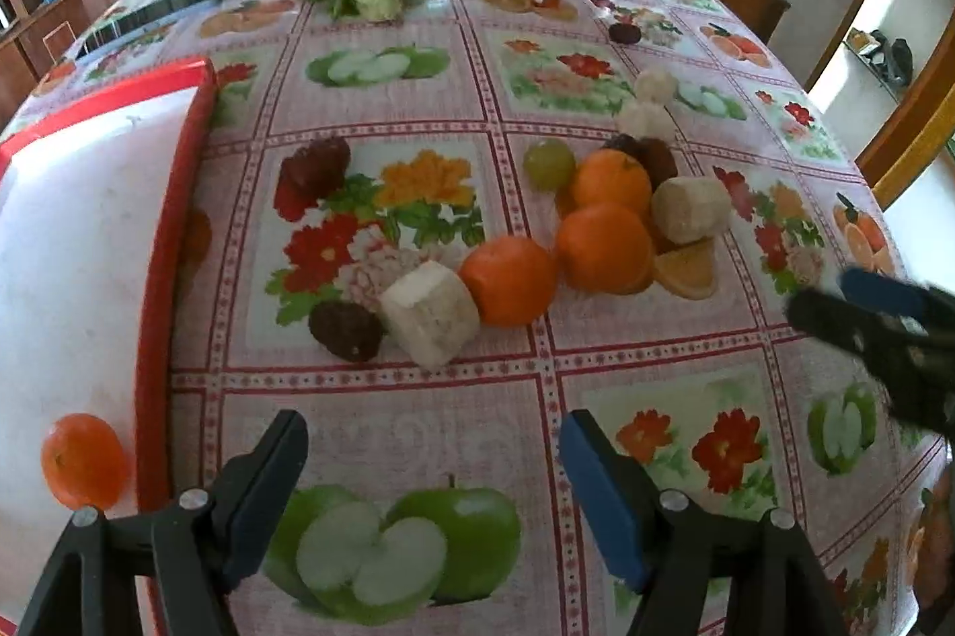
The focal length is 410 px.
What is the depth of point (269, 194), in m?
0.17
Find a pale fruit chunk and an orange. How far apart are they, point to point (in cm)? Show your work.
Pale fruit chunk: pixel (432, 314), depth: about 12.3 cm
Orange: pixel (510, 277), depth: about 13.0 cm
Difference in the image plane: about 2.8 cm
Depth difference = 13.0 - 12.3 = 0.7 cm
Distance = sqrt(difference in the image plane^2 + depth difference^2) = sqrt(2.8^2 + 0.7^2) = 2.9 cm
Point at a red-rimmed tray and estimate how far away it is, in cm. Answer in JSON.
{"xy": [129, 141], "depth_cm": 18.8}
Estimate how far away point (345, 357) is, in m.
0.14
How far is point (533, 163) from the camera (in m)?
0.17
